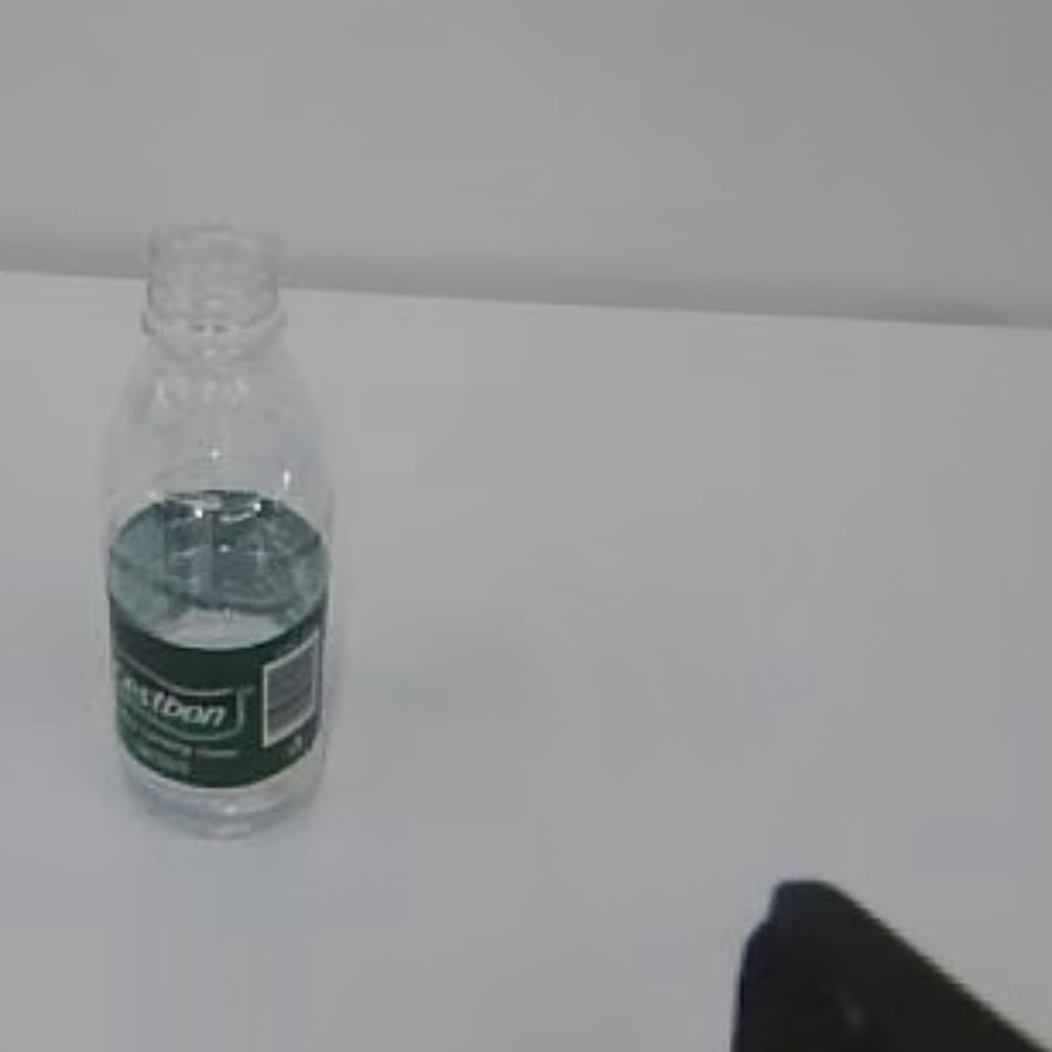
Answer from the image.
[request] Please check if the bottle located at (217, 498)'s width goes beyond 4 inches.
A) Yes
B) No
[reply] B
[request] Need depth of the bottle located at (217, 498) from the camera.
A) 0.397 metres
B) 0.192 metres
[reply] A
